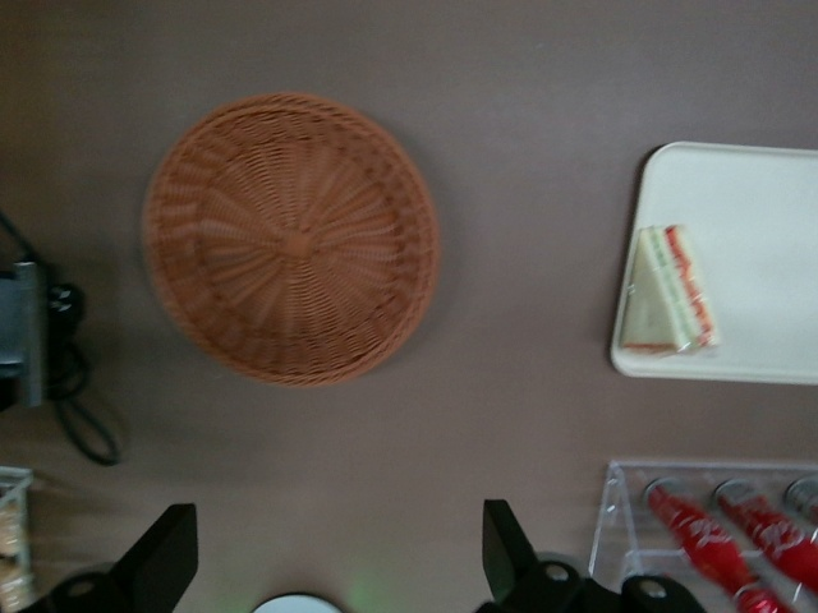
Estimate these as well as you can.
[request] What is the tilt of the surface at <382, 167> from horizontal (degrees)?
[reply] Approx. 58 degrees
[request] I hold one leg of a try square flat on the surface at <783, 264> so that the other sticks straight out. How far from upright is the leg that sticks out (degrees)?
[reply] Approx. 1 degree
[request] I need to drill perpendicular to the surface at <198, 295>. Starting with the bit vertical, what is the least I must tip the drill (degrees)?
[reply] Approx. 53 degrees
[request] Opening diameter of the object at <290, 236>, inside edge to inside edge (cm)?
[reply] Approx. 27.4 centimeters
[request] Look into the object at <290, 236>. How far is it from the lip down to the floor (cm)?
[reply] Approx. 4.5 centimeters
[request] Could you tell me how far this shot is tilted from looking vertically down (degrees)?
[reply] Approx. 15 degrees
